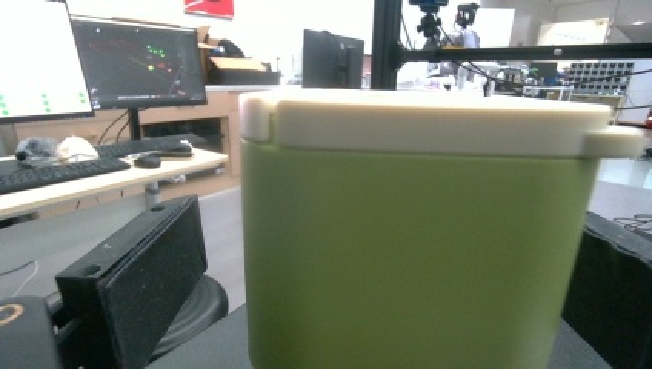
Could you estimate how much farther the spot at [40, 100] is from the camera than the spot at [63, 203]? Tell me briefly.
16 centimeters, approximately.

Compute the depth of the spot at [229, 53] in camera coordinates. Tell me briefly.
Maybe 277 centimeters.

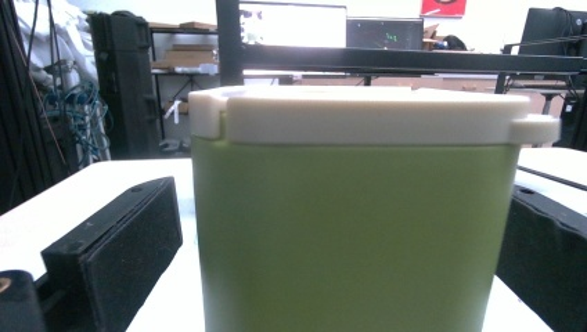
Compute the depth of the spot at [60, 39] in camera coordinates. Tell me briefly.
Maybe 208 centimeters.

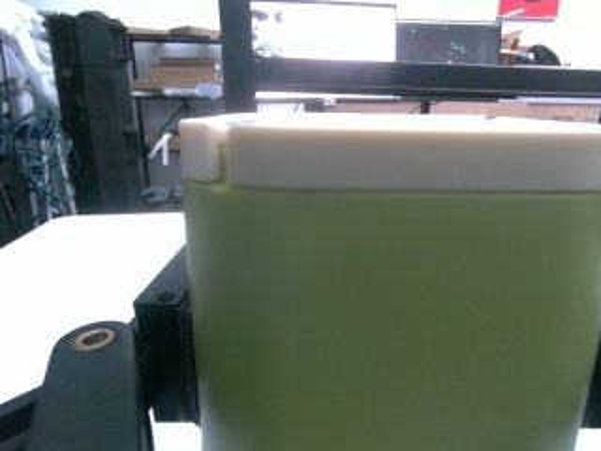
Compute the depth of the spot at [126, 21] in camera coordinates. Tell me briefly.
Maybe 281 centimeters.

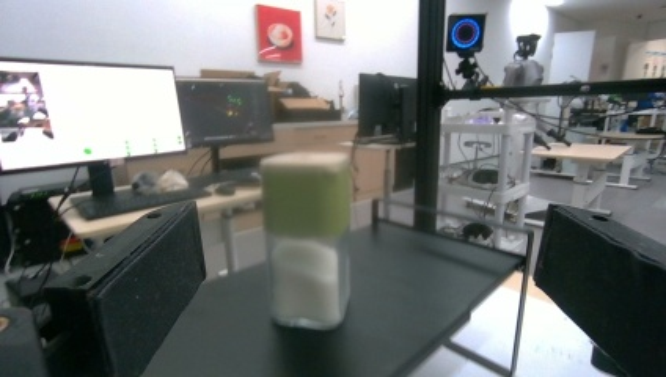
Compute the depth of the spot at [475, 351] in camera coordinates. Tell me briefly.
Maybe 44 centimeters.

